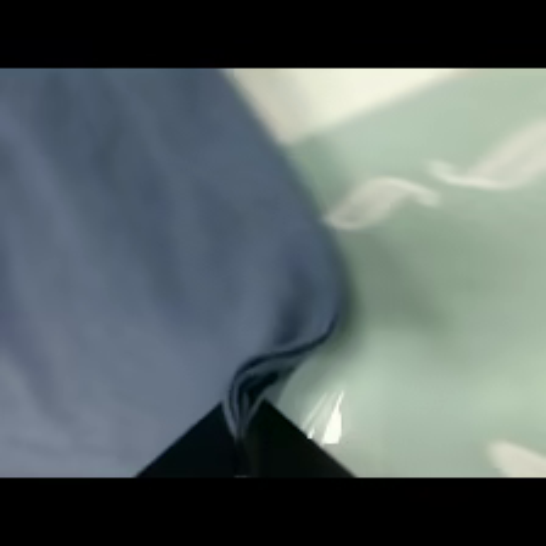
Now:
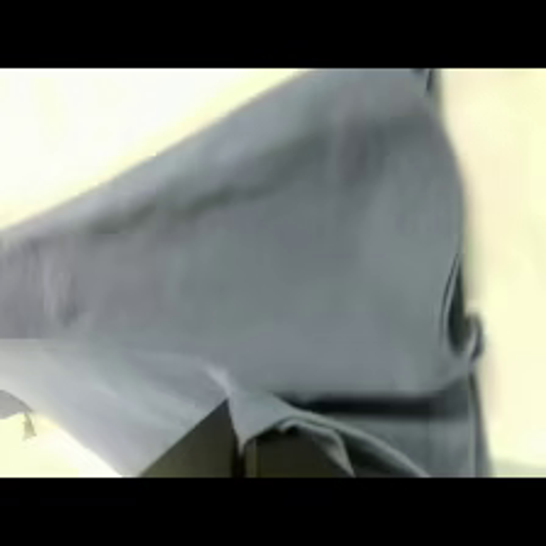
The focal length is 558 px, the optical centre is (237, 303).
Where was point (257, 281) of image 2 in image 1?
out of view
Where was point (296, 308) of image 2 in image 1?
out of view
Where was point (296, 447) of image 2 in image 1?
on the gripper
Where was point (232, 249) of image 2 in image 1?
out of view
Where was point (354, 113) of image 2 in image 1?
out of view
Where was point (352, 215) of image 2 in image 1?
out of view
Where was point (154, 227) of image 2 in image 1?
out of view
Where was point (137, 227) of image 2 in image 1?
out of view
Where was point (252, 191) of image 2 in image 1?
out of view
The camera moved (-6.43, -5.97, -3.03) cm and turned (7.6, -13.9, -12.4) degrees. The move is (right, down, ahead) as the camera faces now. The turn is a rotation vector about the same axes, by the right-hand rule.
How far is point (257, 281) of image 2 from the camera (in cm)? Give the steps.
Match in image 1: out of view, so can't triangulate
Depth ≈ 27.4 cm
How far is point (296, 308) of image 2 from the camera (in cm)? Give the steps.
Match in image 1: out of view, so can't triangulate
Depth ≈ 26.1 cm
